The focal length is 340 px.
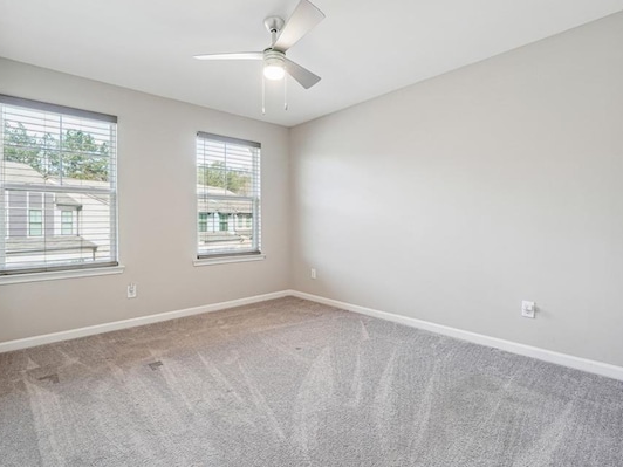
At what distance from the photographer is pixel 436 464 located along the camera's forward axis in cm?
153

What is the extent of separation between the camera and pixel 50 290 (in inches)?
116

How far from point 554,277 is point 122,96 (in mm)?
4155

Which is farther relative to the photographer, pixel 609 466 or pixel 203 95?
pixel 203 95

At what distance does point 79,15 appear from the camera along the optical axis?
7.20 ft

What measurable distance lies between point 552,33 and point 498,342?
2.41m

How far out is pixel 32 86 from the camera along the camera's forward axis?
9.25ft

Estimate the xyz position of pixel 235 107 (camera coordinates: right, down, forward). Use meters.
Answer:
(-0.89, -1.49, 3.92)

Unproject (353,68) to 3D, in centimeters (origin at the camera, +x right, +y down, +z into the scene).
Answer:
(37, -149, 302)

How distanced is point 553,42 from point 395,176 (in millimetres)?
1601

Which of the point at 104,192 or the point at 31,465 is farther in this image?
the point at 104,192

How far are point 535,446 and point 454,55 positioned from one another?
2.75 metres

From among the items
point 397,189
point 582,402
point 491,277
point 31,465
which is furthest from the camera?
point 397,189

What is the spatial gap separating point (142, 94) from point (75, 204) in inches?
51.3

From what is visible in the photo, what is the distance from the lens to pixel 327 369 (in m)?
2.48

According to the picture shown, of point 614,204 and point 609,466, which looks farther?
point 614,204

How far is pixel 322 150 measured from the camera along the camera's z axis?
171 inches

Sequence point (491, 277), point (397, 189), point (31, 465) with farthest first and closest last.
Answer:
point (397, 189) → point (491, 277) → point (31, 465)

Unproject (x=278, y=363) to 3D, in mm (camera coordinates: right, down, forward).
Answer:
(-259, 992, 2578)

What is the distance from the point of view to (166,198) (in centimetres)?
362

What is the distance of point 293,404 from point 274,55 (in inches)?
88.6

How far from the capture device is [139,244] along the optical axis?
136 inches

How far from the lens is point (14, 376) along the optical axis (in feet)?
7.56
